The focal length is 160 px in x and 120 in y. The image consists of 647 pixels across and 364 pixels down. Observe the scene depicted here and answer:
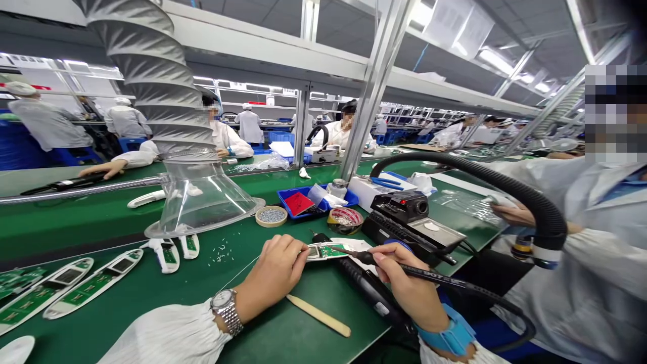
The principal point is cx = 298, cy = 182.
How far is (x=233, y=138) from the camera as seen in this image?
1.03 m

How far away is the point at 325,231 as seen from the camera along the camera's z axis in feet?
1.32

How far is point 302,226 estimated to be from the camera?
416 mm

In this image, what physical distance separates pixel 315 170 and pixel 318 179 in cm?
11.3

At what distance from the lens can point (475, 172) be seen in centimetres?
30.1

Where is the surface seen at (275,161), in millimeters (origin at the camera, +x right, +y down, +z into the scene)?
(-120, -149, 842)

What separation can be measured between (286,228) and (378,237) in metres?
0.22

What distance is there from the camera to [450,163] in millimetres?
326

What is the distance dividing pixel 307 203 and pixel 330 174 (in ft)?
2.06

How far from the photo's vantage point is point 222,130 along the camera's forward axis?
100.9 cm

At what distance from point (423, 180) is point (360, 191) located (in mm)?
218

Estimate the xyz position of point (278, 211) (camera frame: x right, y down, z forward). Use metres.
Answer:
(-0.058, 0.111, 0.451)

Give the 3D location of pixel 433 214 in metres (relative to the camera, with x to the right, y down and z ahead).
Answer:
(0.462, 0.146, 0.539)

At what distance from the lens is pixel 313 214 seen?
405mm

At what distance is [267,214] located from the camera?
439 mm

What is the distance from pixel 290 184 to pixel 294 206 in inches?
17.87

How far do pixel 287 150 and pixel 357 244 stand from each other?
2.665ft

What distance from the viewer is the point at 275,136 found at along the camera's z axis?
11.199ft
